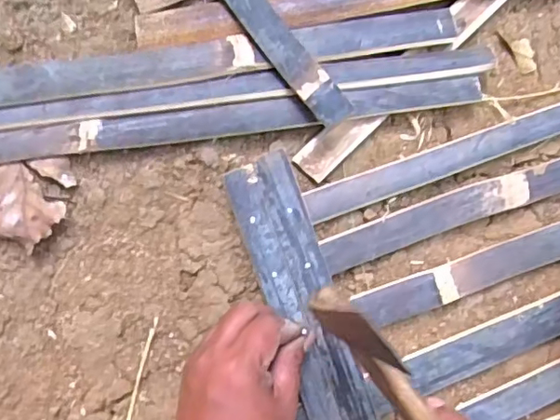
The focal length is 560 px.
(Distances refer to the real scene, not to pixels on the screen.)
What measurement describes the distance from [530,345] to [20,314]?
40.4 centimetres

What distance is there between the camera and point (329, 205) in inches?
17.39

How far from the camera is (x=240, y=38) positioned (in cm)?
44.5

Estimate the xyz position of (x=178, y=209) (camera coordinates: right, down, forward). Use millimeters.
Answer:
(-81, -1, 447)

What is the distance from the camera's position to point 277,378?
385 mm

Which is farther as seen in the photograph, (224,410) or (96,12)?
(96,12)

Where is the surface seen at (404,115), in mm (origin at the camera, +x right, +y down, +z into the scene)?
(104, -78, 463)

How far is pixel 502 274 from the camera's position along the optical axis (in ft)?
1.435

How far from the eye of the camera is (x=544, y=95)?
47.1 centimetres

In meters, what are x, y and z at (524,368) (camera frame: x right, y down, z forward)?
(0.202, 0.131, 0.452)

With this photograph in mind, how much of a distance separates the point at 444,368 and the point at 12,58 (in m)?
0.420

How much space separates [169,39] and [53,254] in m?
0.190

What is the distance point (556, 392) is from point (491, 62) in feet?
0.882

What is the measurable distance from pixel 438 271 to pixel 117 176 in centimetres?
26.6

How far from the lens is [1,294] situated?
0.428 meters

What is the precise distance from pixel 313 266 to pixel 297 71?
5.88 inches

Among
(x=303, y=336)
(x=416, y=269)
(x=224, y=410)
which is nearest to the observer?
(x=224, y=410)

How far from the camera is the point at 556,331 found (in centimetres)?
44.6

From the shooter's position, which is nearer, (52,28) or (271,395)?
(271,395)

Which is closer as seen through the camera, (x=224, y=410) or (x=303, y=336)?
(x=224, y=410)

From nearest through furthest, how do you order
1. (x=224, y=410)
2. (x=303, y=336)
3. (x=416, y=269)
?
(x=224, y=410) < (x=303, y=336) < (x=416, y=269)

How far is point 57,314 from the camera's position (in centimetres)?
43.5

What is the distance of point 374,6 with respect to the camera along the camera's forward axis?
0.454 metres
